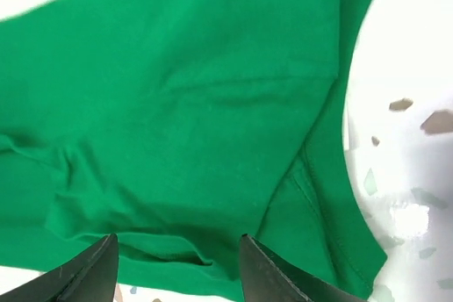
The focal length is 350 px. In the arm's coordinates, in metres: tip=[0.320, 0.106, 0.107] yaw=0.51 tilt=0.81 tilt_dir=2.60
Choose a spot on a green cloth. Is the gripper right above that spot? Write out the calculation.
Green cloth: pixel (143, 113)
Going straight down, the gripper lands at: (239, 208)
Offset right in the image ≈ -0.069 m
Offset up in the image ≈ 0.061 m
Image right, in the arm's axes = (cos(yaw), sin(yaw)) = (cos(0.51), sin(0.51)) = (0.873, 0.488)
Image up, in the arm's axes = (-sin(yaw), cos(yaw)) = (-0.488, 0.873)
Move = offset right * image right + offset up * image up = -0.069 * (0.873, 0.488) + 0.061 * (-0.488, 0.873) = (-0.090, 0.020) m
New position = tip + move = (0.320, 0.106) + (-0.090, 0.020) = (0.230, 0.126) m
Distance to move = sqrt((-0.090)^2 + 0.020^2) = 0.092 m
Lined up (within 0.02 m)? 0.092 >= 0.02, so no
